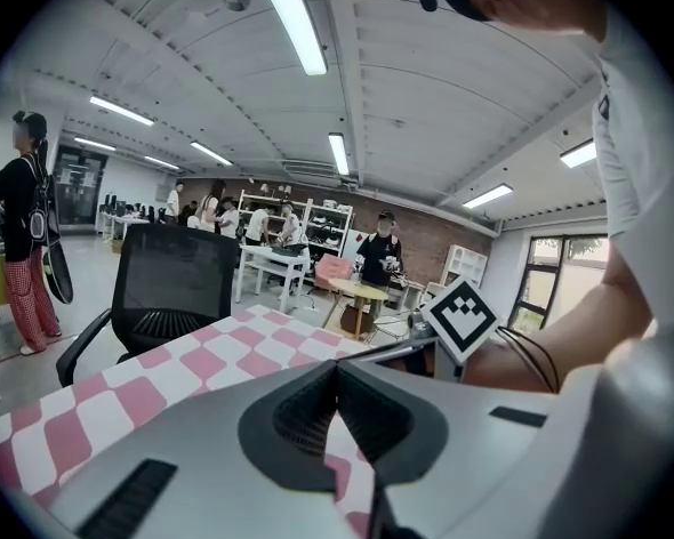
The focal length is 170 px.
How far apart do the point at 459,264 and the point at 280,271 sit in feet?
13.416

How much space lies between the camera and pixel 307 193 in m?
4.303

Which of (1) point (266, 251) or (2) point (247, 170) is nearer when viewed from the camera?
(1) point (266, 251)

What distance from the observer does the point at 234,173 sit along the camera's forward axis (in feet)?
13.743

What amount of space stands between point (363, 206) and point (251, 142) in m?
2.938

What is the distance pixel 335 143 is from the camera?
217.9cm

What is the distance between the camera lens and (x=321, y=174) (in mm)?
3766

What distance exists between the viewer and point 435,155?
2.283m

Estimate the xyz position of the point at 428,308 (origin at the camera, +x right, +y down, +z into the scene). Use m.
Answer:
(0.095, 0.040, 0.165)

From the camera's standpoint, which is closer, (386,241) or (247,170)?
(386,241)

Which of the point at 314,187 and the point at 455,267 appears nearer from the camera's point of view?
the point at 455,267

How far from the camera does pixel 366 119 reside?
196.5 centimetres

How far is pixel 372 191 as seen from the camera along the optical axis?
394.9cm

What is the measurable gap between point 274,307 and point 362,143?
2904 millimetres

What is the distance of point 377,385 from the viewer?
0.072 m

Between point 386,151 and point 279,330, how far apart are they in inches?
128.28

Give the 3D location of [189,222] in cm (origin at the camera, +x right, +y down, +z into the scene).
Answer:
(-397.3, -133.4, 371.6)

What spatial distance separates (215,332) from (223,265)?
0.350 metres

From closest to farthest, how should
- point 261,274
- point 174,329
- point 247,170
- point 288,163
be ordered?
point 174,329
point 261,274
point 288,163
point 247,170

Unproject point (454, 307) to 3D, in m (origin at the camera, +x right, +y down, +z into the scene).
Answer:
(0.119, 0.038, 0.154)

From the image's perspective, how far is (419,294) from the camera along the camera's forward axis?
147.40 inches

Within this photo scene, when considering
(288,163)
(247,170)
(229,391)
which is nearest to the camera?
(229,391)

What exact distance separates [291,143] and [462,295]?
395.6 cm
